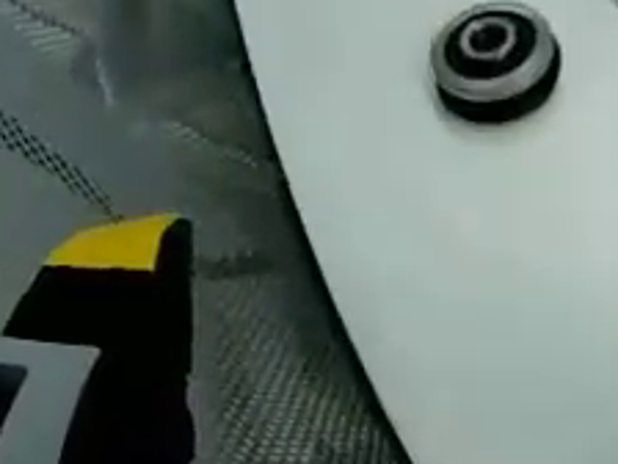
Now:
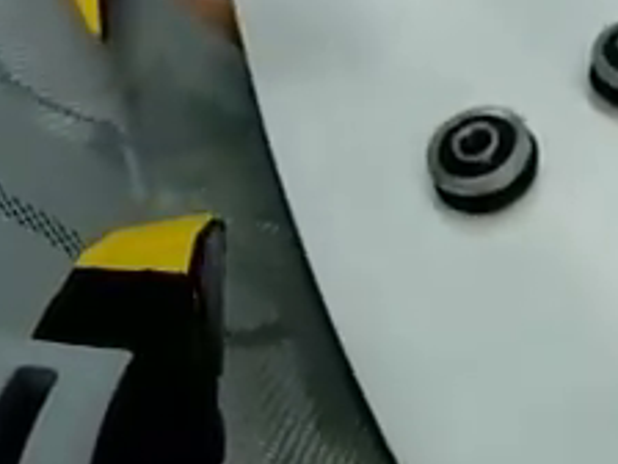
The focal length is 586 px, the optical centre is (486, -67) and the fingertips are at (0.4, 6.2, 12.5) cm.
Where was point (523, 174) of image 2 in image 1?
[542, 79]
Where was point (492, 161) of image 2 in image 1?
[507, 61]
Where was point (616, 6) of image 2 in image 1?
out of view
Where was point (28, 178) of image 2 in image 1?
out of view
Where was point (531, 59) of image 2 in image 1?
out of view
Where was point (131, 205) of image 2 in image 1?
[101, 116]
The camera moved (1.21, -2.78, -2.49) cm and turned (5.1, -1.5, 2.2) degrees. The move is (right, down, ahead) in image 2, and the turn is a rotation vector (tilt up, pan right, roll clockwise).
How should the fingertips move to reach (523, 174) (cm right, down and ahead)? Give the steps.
Same point in image 1: (542, 79)
Lens distortion: noticeable, but triangulation still works here
Without the rotation = (542, 79) rotated by (-5.1, 1.5, -2.2) degrees = (566, 134)
Shift in x = 566 − 523 = 43 px
Pixels from centre = 566 − 486 = 80 px
Depth = (focal length × move right − pixels from centre × move ahead) ÷ shift = (586 × 1.21 − 80 × (-2.49)) ÷ 43 = (709.06 − (-199.2)) ÷ 43 = 908.26 ÷ 43 = 21.1 cm
Right of the camera ≈ 1.4 cm
Down from the camera ≈ 9.2 cm
Offset = (right, down, depth) − fingertips = (1.4, 9.2, 21.1) − (0.4, 6.2, 12.5) = (1.0, 3.0, 8.6) cm
Would the fingertips close on that exact spot? no
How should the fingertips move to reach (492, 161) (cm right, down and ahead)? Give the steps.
Same point in image 1: (507, 61)
Lens distortion: too large to triangulate
Depth by eye ≈ 21.1 cm
Right of the camera ≈ 0.2 cm
Down from the camera ≈ 8.6 cm
Offset = (right, down, depth) − fingertips = (0.2, 8.6, 21.1) − (0.4, 6.2, 12.5) = (-0.2, 2.4, 8.6) cm
Would the fingertips close on that exact spot? no
